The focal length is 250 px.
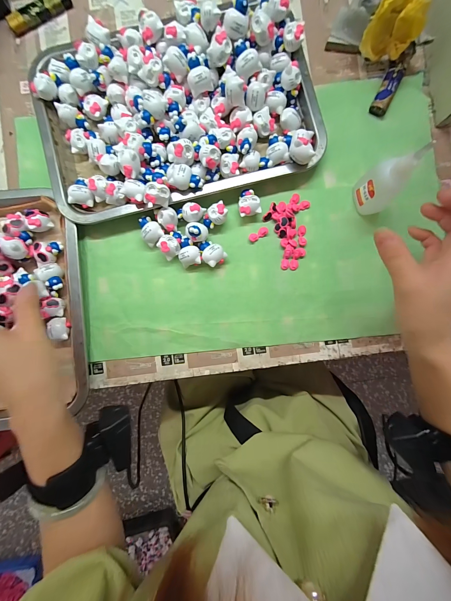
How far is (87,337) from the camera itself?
0.287 meters

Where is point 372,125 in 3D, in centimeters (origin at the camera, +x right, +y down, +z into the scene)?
(17.6, -20.9, 29.7)

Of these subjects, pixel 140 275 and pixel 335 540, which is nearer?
pixel 335 540

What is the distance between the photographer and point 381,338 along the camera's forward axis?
28.7 centimetres

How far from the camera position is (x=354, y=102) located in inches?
11.69

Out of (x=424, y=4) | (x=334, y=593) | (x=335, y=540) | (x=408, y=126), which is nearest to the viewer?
(x=334, y=593)

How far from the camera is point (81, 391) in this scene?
27.3cm

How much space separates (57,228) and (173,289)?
15.6 cm

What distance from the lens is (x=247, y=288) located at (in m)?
0.288

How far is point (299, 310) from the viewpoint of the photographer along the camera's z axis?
289 mm

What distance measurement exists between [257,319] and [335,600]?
0.211 meters

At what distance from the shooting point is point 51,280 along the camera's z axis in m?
0.274

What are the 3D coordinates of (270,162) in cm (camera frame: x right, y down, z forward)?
(5.1, -15.7, 28.2)

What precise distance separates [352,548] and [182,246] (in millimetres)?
288

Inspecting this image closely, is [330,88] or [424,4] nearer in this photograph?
[424,4]

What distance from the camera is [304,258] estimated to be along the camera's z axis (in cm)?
29.3

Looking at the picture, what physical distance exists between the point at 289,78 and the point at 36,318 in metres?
0.354

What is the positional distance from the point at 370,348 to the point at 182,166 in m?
0.290

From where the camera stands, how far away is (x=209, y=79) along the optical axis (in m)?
0.267

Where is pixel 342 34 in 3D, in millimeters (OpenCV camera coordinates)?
(137, -313, 292)

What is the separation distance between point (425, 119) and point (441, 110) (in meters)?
0.016

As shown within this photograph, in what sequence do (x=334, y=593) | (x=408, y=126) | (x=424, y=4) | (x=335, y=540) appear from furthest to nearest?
(x=408, y=126) > (x=424, y=4) > (x=335, y=540) > (x=334, y=593)

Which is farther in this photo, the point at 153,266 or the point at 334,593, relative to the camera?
the point at 153,266
